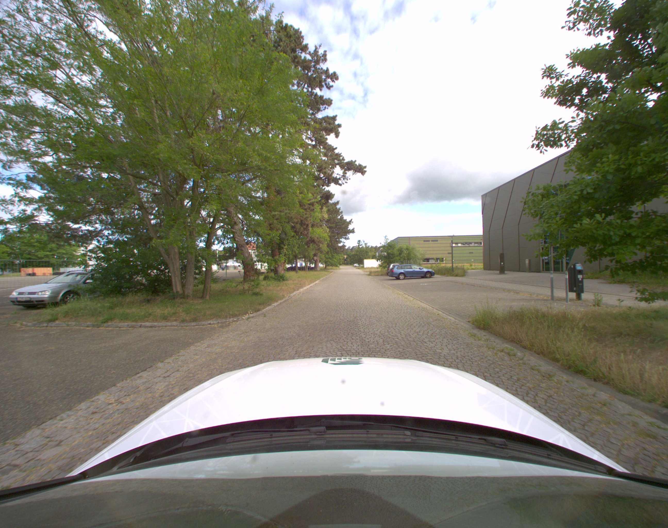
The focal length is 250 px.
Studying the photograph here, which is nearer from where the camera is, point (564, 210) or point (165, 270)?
point (564, 210)

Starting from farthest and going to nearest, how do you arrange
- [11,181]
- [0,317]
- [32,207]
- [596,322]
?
[0,317]
[32,207]
[11,181]
[596,322]

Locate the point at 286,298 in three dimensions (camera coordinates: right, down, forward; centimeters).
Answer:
(-244, 169, 1178)

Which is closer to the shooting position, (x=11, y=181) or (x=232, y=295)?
(x=11, y=181)

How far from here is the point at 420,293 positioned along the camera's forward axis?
13525 millimetres

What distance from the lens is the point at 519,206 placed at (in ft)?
17.5

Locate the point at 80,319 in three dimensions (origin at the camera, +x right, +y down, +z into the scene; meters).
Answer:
(-7.45, 1.63, 7.20)

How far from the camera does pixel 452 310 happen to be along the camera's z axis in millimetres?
8531

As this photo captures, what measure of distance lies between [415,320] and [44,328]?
10159 millimetres

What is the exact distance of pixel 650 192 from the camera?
4774 mm

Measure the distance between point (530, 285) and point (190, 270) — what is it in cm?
1718

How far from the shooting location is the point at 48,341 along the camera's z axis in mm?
5555

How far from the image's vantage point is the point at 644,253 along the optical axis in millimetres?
4408

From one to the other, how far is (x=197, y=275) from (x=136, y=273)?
2093mm

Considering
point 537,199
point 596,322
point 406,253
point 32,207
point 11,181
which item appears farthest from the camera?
point 406,253

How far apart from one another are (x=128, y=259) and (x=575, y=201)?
44.1 ft

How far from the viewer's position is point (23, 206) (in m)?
7.76

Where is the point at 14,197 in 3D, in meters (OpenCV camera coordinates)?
(-9.60, -1.90, 7.40)

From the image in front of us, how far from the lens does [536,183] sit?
16.4 ft

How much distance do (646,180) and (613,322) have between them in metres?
3.07

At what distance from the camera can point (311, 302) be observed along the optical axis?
34.5ft

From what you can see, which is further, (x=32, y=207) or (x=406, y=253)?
(x=406, y=253)

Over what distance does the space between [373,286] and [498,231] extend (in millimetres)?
21431
